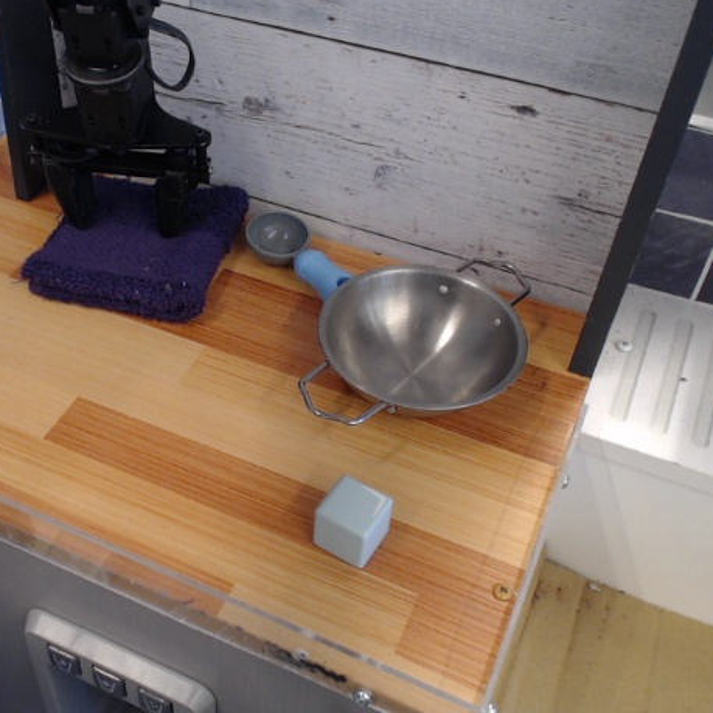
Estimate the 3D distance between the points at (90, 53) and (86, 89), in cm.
1.7
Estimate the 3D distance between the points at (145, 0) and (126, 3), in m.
0.026
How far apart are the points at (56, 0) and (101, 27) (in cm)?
3.0
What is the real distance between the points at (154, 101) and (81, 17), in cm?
8.5
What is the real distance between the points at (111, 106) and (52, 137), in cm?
4.7
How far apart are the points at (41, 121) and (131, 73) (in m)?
0.076
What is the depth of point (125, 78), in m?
0.463
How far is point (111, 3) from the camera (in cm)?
44.2
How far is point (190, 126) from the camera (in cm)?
50.8
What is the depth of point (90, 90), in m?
0.465
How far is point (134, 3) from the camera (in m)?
0.439
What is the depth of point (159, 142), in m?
0.501
